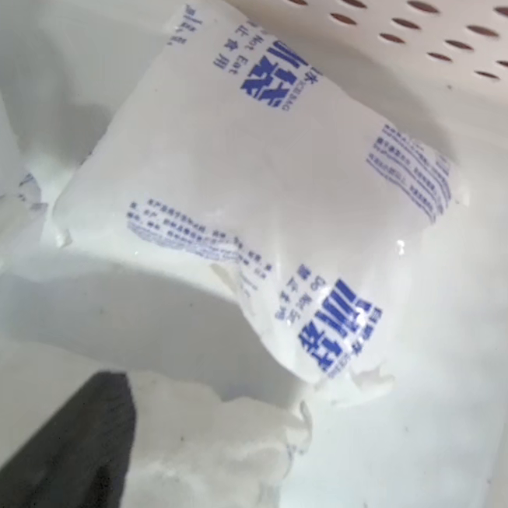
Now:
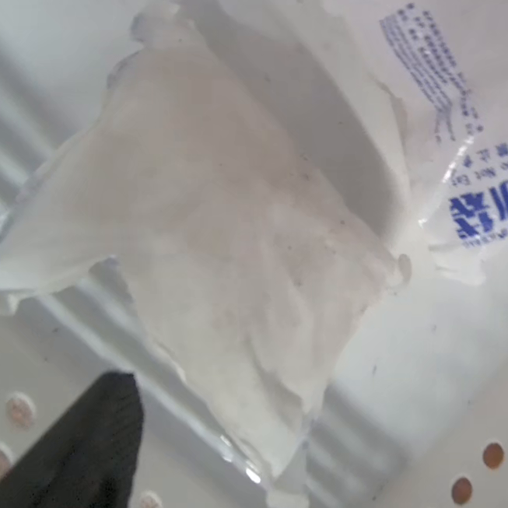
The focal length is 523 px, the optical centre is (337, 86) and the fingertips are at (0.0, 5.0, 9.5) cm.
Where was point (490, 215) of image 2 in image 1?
[331, 338]
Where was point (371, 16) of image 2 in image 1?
[119, 227]
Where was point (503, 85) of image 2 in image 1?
[268, 213]
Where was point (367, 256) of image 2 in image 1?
[229, 450]
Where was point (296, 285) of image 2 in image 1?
out of view
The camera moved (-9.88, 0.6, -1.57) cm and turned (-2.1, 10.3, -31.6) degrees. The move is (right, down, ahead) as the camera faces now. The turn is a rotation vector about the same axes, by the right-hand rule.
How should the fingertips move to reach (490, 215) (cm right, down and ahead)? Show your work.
In image 1: (331, 338)
Lens distortion: small
Corrected for the turn = (331, 338) rotated by (2.1, -10.3, 31.6) degrees = (111, 258)
Disparity in x = 111 − 490 = -379 px
Pixels from centre = 111 − 337 = -226 px
Depth = (focal length × move right − pixels from centre × move ahead) ÷ disparity = (523 × (-9.88) − (-226) × (-1.57)) ÷ (-379) = (-5167.24 − 354.82) ÷ (-379) = -5522.06 ÷ (-379) = 14.6 cm
Right of the camera ≈ 4.3 cm
Down from the camera ≈ 3.4 cm
Offset = (right, down, depth) − fingertips = (4.3, 3.4, 14.6) − (0.0, 5.0, 9.5) = (4.3, -1.6, 5.1) cm
Is that point where the fingertips would close? no
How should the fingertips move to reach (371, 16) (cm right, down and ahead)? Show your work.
In image 1: (119, 227)
Lens distortion: small
Corrected for the turn = (119, 227) rotated by (2.1, -10.3, 31.6) degrees = (-39, 46)
Disparity in x = -39 − 371 = -410 px
Pixels from centre = -39 − 337 = -376 px
Depth = (focal length × move right − pixels from centre × move ahead) ÷ disparity = (523 × (-9.88) − (-376) × (-1.57)) ÷ (-410) = (-5167.24 − 590.32) ÷ (-410) = -5757.56 ÷ (-410) = 14.0 cm
Right of the camera ≈ 0.9 cm
Down from the camera ≈ -1.7 cm
Offset = (right, down, depth) − fingertips = (0.9, -1.7, 14.0) − (0.0, 5.0, 9.5) = (0.9, -6.7, 4.5) cm
Is that point where the fingertips would close? no
